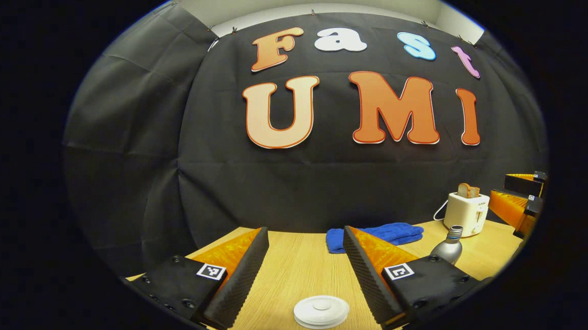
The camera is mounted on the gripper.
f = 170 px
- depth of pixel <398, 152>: 499 millimeters.
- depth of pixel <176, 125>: 581 millimeters.
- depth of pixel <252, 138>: 625 millimeters.
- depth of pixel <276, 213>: 632 millimeters.
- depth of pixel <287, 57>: 576 millimeters.
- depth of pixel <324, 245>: 505 millimeters.
